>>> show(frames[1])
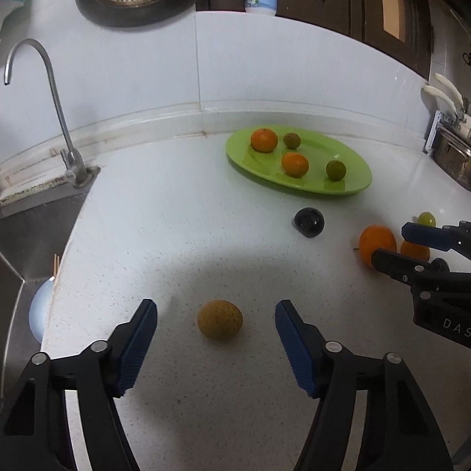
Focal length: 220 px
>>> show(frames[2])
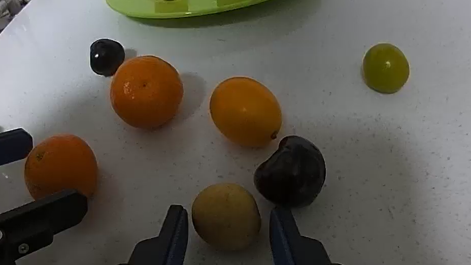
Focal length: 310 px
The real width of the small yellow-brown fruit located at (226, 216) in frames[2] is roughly 26 millimeters.
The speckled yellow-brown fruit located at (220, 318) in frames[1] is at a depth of 125 millimeters.
